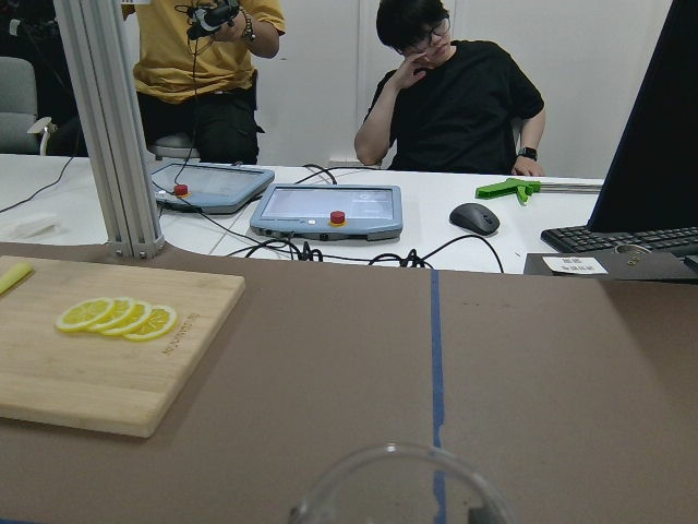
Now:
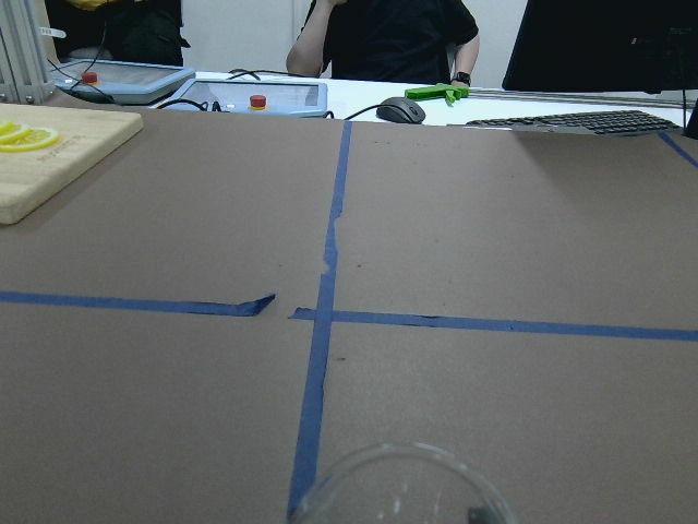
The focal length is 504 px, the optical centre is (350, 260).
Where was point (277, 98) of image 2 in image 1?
[354, 208]
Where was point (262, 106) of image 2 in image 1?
[341, 222]
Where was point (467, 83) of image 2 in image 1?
[534, 159]
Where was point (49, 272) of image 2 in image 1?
[188, 508]
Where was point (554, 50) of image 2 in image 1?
[641, 197]
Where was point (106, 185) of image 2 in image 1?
[222, 375]
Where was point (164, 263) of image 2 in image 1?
[287, 496]
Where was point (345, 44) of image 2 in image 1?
[411, 124]
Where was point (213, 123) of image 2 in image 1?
[307, 279]
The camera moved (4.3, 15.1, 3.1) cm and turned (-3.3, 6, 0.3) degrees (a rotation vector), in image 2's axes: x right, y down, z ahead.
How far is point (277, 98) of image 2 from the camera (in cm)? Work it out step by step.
Match in image 1: (354, 208)
Lens distortion: small
Without the rotation = (354, 208) rotated by (3.3, -6, -0.3) degrees = (301, 178)
Parallax in y = 178 − 98 = 80 px
Pixels from centre = 178 − 260 = -82 px
Depth = (focal length × move down − pixels from centre × move ahead) ÷ parallax = (504 × 15.1 − (-82) × 3.1) ÷ 80 = (7610.4 − (-254.2)) ÷ 80 = 7864.6 ÷ 80 = 98.3 cm
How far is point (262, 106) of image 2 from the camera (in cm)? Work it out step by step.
Match in image 1: (341, 222)
Lens distortion: small
Without the rotation = (341, 222) rotated by (3.3, -6, -0.3) degrees = (287, 192)
Parallax in y = 192 − 106 = 86 px
Pixels from centre = 192 − 260 = -68 px
Depth = (focal length × move down − pixels from centre × move ahead) ÷ parallax = (504 × 15.1 − (-68) × 3.1) ÷ 86 = (7610.4 − (-210.8)) ÷ 86 = 7821.2 ÷ 86 = 90.9 cm
